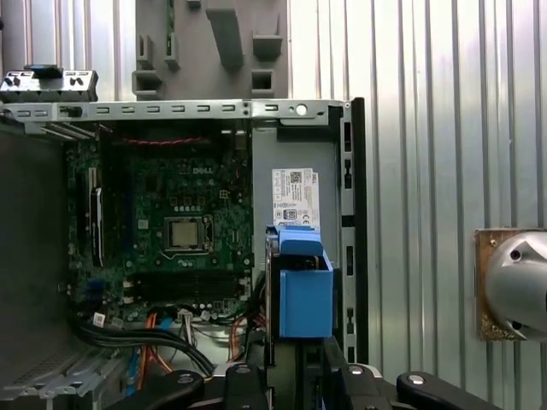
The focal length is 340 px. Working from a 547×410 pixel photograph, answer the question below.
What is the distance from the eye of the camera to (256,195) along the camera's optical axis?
1.021ft

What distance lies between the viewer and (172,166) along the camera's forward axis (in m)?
0.448

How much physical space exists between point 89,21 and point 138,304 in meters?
0.393

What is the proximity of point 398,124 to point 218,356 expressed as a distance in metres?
0.403

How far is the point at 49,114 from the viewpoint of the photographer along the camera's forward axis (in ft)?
0.956

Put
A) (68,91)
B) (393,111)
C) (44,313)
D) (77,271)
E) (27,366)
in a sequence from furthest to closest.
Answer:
(393,111) > (77,271) > (44,313) > (27,366) > (68,91)

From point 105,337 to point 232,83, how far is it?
1.161 feet

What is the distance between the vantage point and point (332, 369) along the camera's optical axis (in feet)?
0.378

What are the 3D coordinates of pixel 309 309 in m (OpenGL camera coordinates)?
(0.013, -0.038, -0.126)

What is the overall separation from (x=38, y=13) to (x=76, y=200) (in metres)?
0.266

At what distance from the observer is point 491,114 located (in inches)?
18.76

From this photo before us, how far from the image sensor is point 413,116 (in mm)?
474

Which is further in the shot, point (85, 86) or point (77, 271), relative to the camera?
point (77, 271)

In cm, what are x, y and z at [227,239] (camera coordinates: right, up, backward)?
(-6.1, -4.0, -45.0)

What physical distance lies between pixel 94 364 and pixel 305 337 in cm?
34.0

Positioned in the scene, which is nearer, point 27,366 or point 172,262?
point 27,366

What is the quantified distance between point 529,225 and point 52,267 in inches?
25.40

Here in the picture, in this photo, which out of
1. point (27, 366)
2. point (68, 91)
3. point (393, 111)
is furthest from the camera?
point (393, 111)

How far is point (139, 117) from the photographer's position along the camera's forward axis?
0.293m

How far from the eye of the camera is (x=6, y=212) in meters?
0.338

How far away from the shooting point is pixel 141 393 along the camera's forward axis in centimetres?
9.6

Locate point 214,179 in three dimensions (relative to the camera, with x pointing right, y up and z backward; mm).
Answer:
(-78, 39, -443)

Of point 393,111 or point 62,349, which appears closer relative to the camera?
point 62,349
